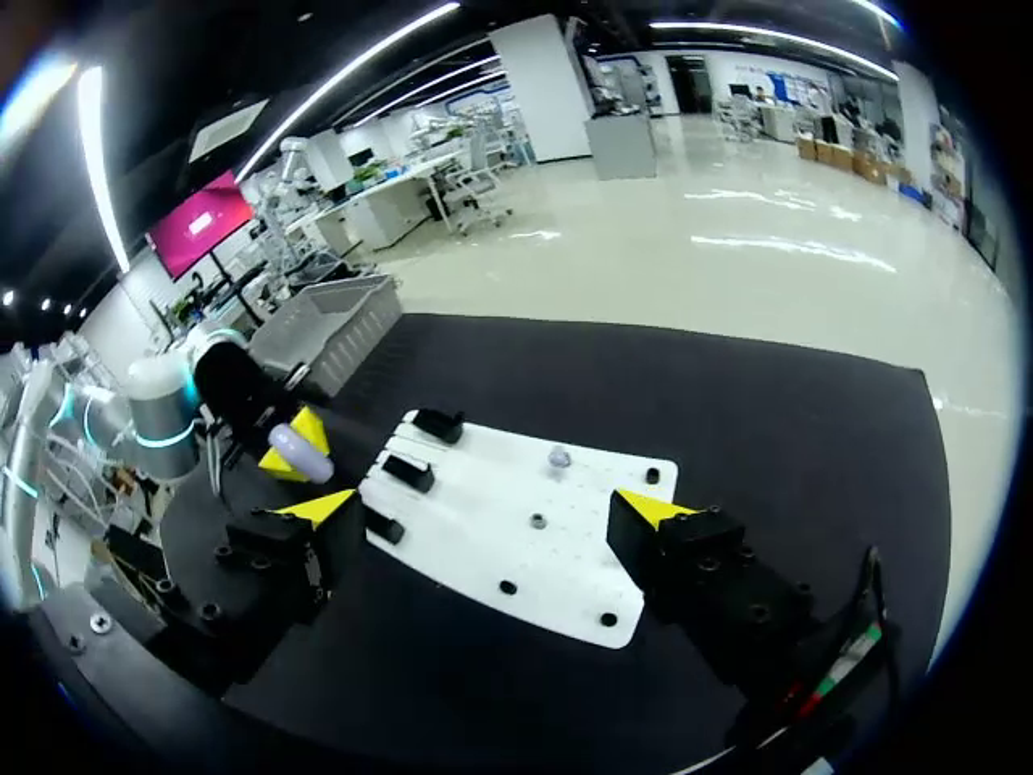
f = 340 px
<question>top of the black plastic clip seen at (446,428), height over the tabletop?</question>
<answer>approx. 30 millimetres</answer>
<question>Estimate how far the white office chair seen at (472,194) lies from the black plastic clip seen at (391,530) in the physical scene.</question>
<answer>approx. 3215 millimetres</answer>
